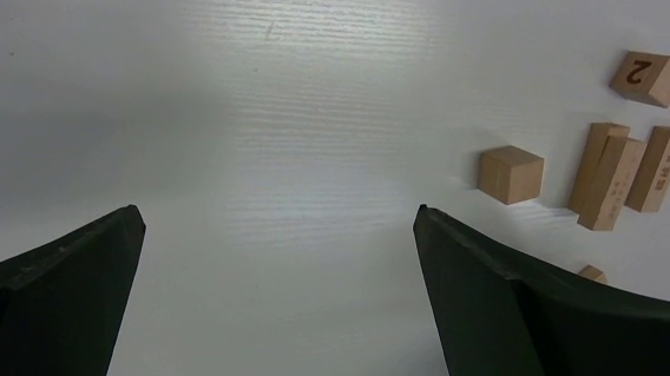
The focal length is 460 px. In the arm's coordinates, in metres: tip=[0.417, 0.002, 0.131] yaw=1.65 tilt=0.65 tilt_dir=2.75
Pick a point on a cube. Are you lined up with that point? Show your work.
Cube: pixel (511, 172)
Where the gripper would land if lowered straight down: (212, 131)
Error right in the picture ≈ 0.193 m
Error up in the picture ≈ -0.039 m
Picture right, in the arm's axes = (cos(yaw), sin(yaw)) = (cos(1.65), sin(1.65)) = (-0.079, 0.997)
Picture up, in the arm's axes = (-sin(yaw), cos(yaw)) = (-0.997, -0.079)
Move = error right × picture right + error up × picture up = 0.193 × (-0.079, 0.997) + (-0.039) × (-0.997, -0.079) = (0.024, 0.196) m
Target = tip + move = (0.417, 0.002) + (0.024, 0.196) = (0.441, 0.198) m
Length of the move = √(0.024² + 0.196²) = 0.197 m
Lined up (within 0.02 m)? 0.197 ≥ 0.02, so no
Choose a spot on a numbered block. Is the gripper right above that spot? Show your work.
Numbered block: pixel (642, 78)
Where the gripper would land if lowered straight down: (212, 131)
Error right in the picture ≈ 0.311 m
Error up in the picture ≈ 0.016 m
Picture right, in the arm's axes = (cos(yaw), sin(yaw)) = (cos(1.65), sin(1.65)) = (-0.079, 0.997)
Picture up, in the arm's axes = (-sin(yaw), cos(yaw)) = (-0.997, -0.079)
Move = error right × picture right + error up × picture up = 0.311 × (-0.079, 0.997) + 0.016 × (-0.997, -0.079) = (-0.041, 0.309) m
Target = tip + move = (0.417, 0.002) + (-0.041, 0.309) = (0.376, 0.311) m
Length of the move = √((-0.041)² + 0.309²) = 0.312 m
Lined up (within 0.02 m)? 0.312 ≥ 0.02, so no
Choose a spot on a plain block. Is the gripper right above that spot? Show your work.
Plain block: pixel (600, 131)
Where the gripper would land if lowered straight down: (212, 131)
Error right in the picture ≈ 0.299 m
Error up in the picture ≈ -0.026 m
Picture right, in the arm's axes = (cos(yaw), sin(yaw)) = (cos(1.65), sin(1.65)) = (-0.079, 0.997)
Picture up, in the arm's axes = (-sin(yaw), cos(yaw)) = (-0.997, -0.079)
Move = error right × picture right + error up × picture up = 0.299 × (-0.079, 0.997) + (-0.026) × (-0.997, -0.079) = (0.002, 0.300) m
Target = tip + move = (0.417, 0.002) + (0.002, 0.300) = (0.419, 0.302) m
Length of the move = √(0.002² + 0.300²) = 0.300 m
Lined up (within 0.02 m)? 0.300 ≥ 0.02, so no
